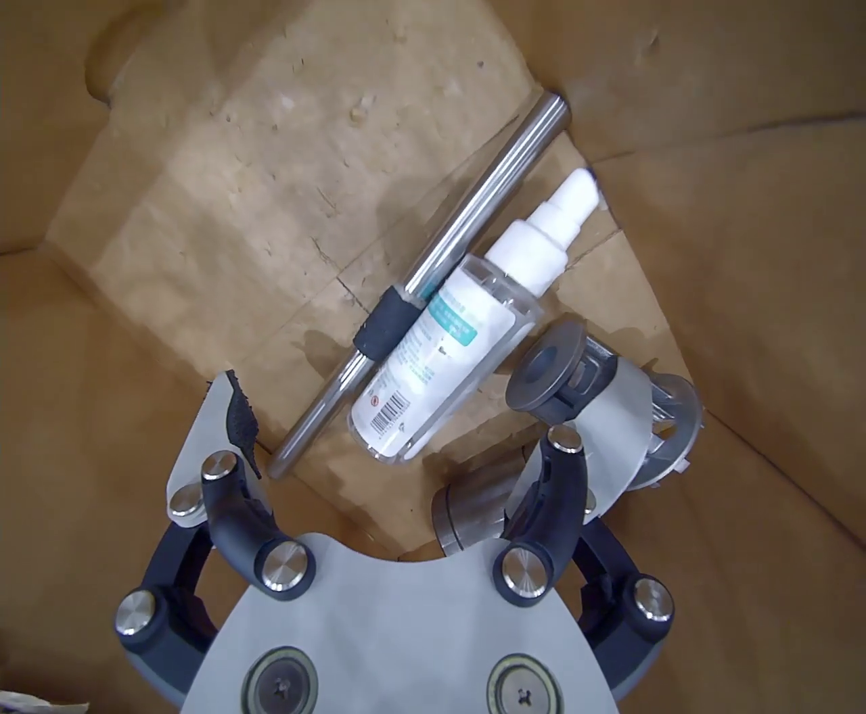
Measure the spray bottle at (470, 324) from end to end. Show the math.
True size ≈ 13.8 cm
Endpoints: (364, 445), (594, 183)
Size in the image = √((594 - 364)² + (445 - 183)²) = 349 px
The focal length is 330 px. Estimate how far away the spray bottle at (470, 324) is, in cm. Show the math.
Distance = focal length × true size / size in the image = 330 × 13.8 / 349 = 13.0 cm
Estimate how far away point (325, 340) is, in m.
0.165
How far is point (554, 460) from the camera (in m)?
0.075
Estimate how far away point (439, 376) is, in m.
0.129
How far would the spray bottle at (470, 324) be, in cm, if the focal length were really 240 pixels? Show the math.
Distance = focal length × true size / size in the image = 240 × 13.8 / 349 = 9.5 cm
